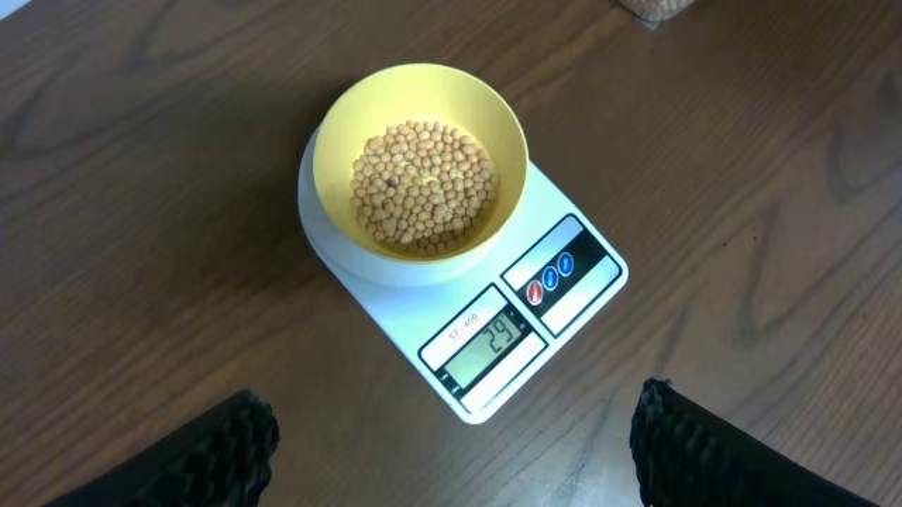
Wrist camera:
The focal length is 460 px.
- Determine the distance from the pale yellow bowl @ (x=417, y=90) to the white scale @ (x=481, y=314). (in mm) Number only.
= 146
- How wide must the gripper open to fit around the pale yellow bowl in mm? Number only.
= 118
